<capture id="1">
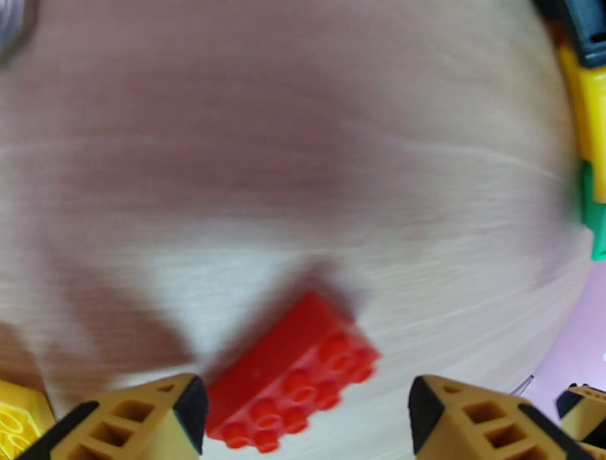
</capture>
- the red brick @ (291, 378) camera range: 9.1 centimeters
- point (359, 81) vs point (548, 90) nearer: Point (359, 81)
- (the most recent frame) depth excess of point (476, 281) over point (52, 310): 8.1 centimeters
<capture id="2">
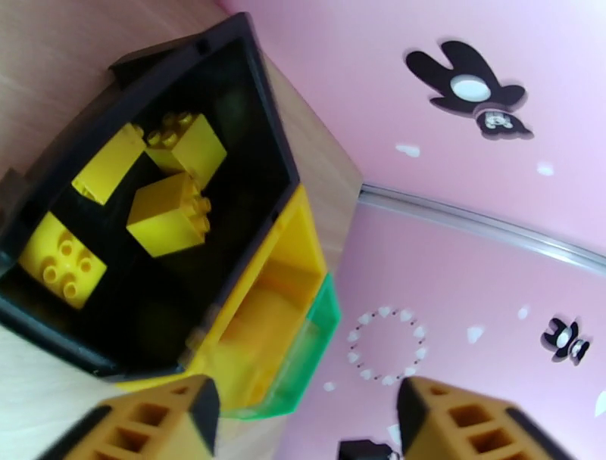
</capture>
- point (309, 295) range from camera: 28.8 centimeters
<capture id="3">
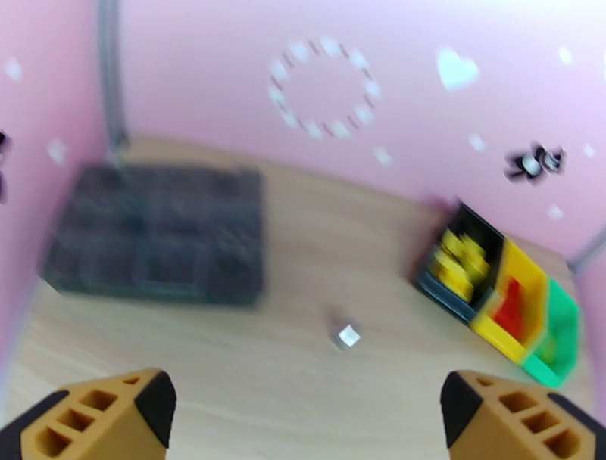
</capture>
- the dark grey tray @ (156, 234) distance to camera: 35.1 centimeters
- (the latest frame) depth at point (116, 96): 46.2 centimeters
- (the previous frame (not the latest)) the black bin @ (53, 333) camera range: 10.4 centimeters
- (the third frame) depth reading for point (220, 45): 40.5 centimeters
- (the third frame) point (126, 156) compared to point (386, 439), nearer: Point (386, 439)
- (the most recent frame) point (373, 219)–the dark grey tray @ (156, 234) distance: 34.6 centimeters
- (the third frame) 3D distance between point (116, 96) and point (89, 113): 6.3 centimeters
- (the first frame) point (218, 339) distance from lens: 9.7 centimeters
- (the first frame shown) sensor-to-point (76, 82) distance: 4.9 centimeters
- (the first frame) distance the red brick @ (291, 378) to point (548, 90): 18.0 centimeters
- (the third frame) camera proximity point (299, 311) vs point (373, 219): Point (299, 311)
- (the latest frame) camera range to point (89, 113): 42.8 centimeters
